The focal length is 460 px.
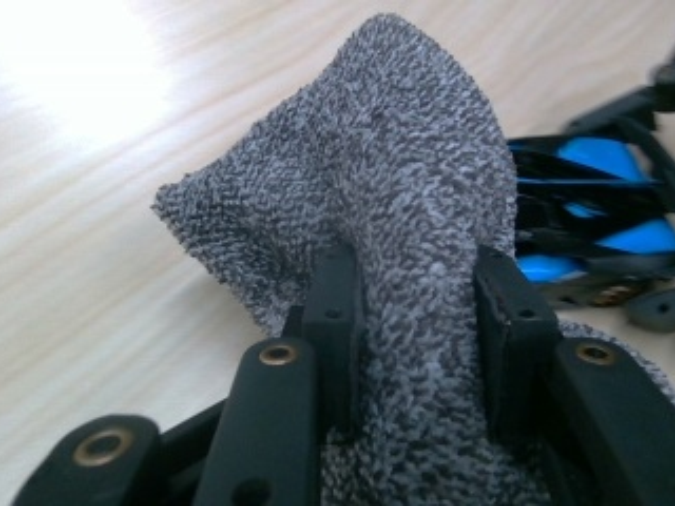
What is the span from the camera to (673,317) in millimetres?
143

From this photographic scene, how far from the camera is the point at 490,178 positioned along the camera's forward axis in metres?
0.09

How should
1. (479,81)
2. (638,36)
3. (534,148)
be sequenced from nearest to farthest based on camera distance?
(534,148) → (479,81) → (638,36)

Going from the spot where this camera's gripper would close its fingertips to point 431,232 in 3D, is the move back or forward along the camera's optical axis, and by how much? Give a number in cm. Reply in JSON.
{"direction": "back", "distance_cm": 3.0}

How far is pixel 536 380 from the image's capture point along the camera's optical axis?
6.9cm

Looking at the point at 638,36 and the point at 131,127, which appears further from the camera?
the point at 638,36

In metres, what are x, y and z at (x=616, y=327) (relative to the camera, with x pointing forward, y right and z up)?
(0.162, 0.104, -0.028)

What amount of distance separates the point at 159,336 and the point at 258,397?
0.10 meters

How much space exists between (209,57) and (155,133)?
0.05 metres

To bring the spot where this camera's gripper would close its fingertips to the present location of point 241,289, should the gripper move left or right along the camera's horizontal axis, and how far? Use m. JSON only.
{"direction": "left", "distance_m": 0.042}

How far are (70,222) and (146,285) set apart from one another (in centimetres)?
3.8

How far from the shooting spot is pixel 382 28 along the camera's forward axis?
4.22 inches

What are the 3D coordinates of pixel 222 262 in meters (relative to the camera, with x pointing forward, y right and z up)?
(0.122, -0.030, -0.002)

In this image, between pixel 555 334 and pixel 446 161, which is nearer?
pixel 555 334

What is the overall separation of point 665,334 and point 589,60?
6.39 inches

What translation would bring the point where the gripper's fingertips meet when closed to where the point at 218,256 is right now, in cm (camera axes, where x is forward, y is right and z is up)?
(0.9, -4.8, 0.7)

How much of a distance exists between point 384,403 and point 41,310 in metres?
0.12

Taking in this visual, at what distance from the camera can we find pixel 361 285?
8.7 centimetres

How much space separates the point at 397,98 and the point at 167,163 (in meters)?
0.12

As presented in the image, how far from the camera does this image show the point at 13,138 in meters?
0.18

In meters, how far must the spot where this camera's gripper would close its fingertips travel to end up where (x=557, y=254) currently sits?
0.06

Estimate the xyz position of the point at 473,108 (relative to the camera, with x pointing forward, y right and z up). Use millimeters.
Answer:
(92, 28, 30)

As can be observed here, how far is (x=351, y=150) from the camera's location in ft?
0.32

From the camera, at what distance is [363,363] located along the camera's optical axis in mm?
79

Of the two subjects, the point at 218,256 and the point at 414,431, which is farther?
the point at 218,256

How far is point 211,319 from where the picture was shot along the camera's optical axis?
15.3 cm

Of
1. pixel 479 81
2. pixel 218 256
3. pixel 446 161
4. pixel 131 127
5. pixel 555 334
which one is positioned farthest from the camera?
pixel 479 81
